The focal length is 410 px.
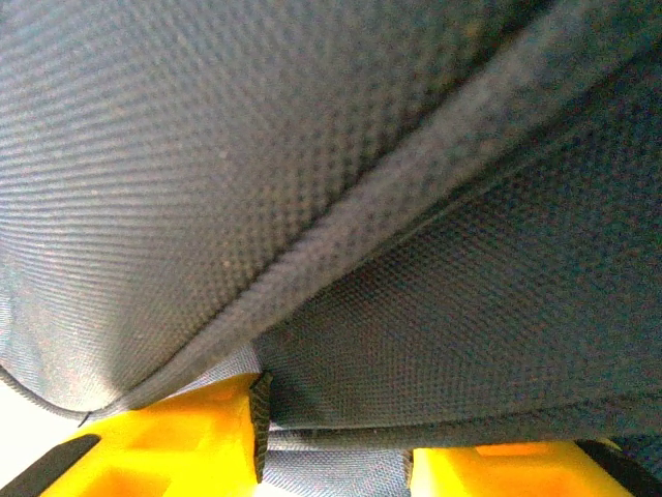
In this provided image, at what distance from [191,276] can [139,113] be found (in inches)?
0.96

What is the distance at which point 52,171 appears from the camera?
64 millimetres

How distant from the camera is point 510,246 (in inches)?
2.33

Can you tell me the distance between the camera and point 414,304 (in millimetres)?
66

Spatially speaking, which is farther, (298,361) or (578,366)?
(298,361)

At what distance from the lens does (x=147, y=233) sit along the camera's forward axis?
0.199 feet

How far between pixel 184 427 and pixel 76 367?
0.042 metres

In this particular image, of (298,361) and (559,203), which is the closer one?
(559,203)

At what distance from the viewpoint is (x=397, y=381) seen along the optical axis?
7.1 centimetres

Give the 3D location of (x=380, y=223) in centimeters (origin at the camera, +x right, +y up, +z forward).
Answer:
(0.7, 0.3, 5.1)

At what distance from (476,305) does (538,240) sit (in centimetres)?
1.4

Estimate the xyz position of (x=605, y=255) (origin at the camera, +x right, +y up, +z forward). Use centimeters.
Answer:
(3.7, -0.1, 5.4)

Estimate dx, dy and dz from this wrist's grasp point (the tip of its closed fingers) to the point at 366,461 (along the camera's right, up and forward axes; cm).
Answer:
(0.8, -1.7, 0.2)

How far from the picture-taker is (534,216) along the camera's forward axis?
5.6cm

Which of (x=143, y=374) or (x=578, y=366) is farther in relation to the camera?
(x=143, y=374)

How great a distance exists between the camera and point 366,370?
2.90 inches

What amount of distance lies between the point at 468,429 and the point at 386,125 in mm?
48

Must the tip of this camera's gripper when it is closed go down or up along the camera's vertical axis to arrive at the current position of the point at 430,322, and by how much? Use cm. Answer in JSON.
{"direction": "up", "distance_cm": 2.2}

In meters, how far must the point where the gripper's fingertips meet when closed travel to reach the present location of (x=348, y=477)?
0.027

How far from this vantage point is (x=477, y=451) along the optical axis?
6.0 cm

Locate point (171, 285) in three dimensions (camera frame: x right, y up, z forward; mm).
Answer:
(-25, -6, 64)

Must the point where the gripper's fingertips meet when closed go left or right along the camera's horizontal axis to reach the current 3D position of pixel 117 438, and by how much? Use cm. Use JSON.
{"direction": "left", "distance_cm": 3.5}

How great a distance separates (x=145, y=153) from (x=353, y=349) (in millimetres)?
47

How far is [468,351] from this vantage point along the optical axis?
0.065 metres
